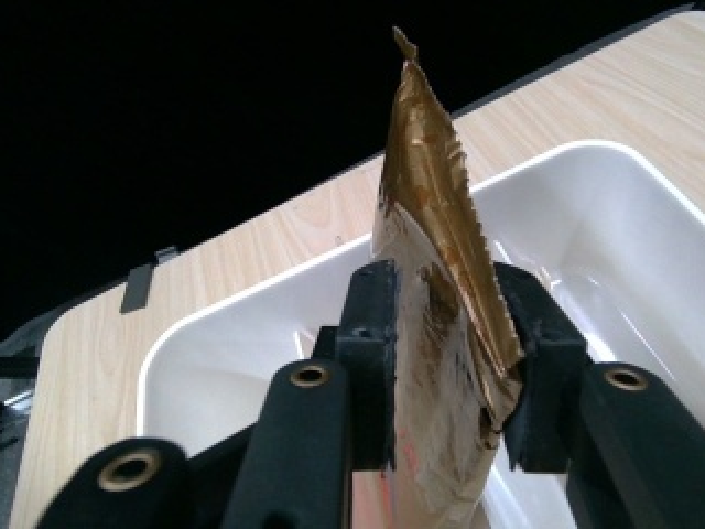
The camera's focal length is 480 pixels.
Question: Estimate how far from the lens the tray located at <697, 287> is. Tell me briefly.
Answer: About 18.0 cm.

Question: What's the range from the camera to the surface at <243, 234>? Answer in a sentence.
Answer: It's roughly 39.9 cm from the lens.

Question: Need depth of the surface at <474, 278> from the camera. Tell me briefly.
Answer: Roughly 7.5 cm from the viewpoint.

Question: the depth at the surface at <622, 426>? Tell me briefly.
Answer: Maybe 5.6 cm.

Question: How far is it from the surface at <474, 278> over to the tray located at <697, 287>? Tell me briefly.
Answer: ~15.8 cm

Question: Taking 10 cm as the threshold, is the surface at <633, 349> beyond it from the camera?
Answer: yep

